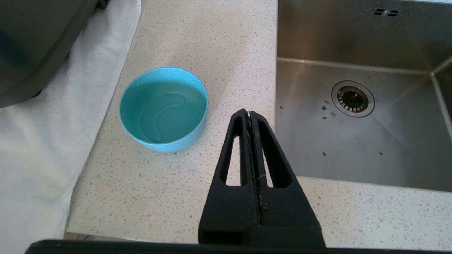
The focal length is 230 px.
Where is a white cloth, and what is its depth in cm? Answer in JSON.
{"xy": [35, 158], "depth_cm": 31.1}
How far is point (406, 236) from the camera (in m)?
0.282
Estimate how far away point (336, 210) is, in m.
0.295
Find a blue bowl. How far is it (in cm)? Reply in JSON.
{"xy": [164, 108], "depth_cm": 33.9}
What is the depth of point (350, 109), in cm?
62.9
